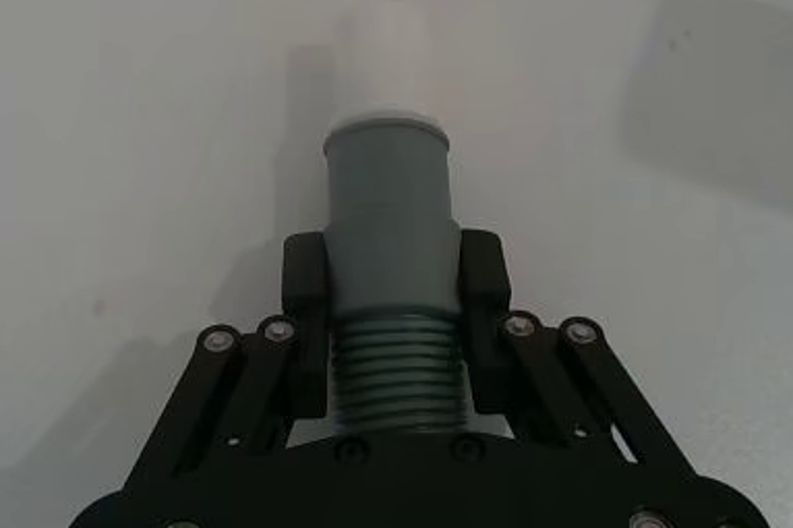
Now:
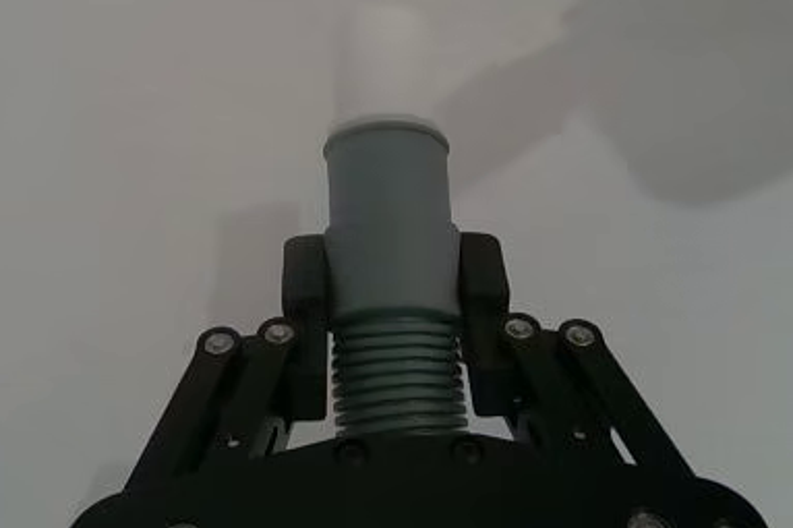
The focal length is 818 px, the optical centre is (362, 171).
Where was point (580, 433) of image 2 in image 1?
on the gripper
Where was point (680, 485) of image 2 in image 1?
on the gripper
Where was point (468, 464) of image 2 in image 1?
on the gripper
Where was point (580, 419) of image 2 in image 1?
on the gripper
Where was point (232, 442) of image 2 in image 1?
on the gripper
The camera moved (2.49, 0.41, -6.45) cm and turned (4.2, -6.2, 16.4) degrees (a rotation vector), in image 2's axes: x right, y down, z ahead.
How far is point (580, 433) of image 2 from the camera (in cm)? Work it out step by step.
In image 1: it moves with the camera, so can't triangulate
Depth by eye: about 11.6 cm
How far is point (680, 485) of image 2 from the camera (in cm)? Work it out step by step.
In image 1: it moves with the camera, so can't triangulate
Depth by eye: about 9.6 cm
